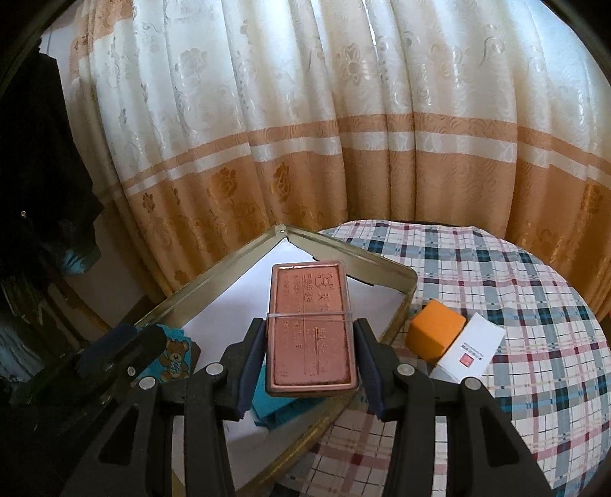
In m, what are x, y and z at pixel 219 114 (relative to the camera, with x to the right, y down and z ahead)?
(-0.216, -0.358, 0.454)

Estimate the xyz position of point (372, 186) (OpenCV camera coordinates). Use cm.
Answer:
(11.9, -14.3, 41.0)

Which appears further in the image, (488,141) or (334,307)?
(488,141)

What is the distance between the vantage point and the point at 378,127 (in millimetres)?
337

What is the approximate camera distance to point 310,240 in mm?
301

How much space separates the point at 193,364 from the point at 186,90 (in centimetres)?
55.9

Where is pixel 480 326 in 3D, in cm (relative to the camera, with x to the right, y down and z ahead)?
(16.1, 5.9, 17.0)

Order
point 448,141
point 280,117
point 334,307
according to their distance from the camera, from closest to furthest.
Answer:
1. point 334,307
2. point 448,141
3. point 280,117

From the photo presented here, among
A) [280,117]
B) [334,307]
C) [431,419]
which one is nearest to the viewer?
[431,419]

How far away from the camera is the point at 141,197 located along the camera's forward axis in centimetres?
68.0

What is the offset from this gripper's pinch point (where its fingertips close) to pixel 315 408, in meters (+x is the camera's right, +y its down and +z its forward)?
(0.005, 0.080, 0.034)

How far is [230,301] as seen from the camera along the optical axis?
0.267 meters

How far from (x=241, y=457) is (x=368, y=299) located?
0.664 feet

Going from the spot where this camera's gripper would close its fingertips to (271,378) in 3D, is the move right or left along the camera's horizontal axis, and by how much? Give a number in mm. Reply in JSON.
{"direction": "left", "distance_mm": 18}

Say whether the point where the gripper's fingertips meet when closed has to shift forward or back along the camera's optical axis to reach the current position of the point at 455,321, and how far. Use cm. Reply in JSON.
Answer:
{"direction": "forward", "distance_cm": 4.1}

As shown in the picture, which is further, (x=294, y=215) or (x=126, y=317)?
(x=126, y=317)

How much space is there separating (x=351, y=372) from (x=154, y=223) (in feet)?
2.964

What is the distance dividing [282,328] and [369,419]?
4.81 inches

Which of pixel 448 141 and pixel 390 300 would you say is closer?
pixel 390 300

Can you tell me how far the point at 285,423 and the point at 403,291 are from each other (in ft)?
0.569

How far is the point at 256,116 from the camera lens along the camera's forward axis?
0.368 meters

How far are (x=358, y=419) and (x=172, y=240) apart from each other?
86.1 centimetres

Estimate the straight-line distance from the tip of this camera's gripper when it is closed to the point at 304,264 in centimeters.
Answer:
3.6

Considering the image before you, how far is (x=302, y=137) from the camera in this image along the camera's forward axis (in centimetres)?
45.4

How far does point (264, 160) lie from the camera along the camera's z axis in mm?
421

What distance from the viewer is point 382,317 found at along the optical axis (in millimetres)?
226

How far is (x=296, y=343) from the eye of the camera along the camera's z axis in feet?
0.346
